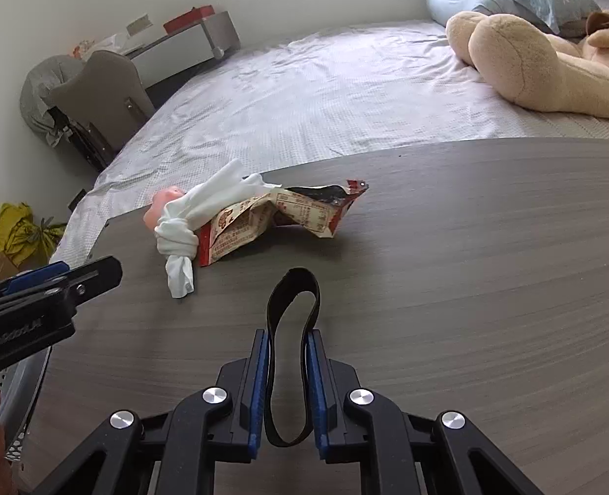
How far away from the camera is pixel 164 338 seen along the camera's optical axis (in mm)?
177

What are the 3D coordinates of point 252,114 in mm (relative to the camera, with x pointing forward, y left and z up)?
(631, 113, 302)

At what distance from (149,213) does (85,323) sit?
0.378 feet

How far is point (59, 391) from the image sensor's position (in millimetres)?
166

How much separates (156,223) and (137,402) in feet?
0.47

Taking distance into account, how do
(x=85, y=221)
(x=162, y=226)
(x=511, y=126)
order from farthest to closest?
(x=85, y=221)
(x=511, y=126)
(x=162, y=226)

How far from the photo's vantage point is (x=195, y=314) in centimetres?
18.5

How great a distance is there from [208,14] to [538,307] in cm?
171.2

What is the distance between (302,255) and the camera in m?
0.19

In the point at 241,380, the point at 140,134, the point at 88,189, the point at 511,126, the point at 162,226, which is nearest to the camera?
the point at 241,380

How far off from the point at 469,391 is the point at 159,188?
0.57 m

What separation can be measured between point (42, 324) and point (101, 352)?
12.6 centimetres

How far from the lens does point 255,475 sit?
4.36 inches

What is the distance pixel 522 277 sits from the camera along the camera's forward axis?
0.456 ft

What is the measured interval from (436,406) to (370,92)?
60.7cm

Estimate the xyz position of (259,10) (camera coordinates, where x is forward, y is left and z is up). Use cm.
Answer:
(124.7, 21.9, 128.7)

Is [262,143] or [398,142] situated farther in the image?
[262,143]

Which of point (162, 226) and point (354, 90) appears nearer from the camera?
point (162, 226)

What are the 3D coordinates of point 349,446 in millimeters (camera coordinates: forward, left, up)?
(61, -11, -48)

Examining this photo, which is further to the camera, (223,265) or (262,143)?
(262,143)

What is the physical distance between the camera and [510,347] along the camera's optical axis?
11.8 centimetres

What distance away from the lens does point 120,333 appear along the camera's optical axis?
19.1cm

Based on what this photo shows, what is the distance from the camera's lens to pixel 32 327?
7.7 centimetres
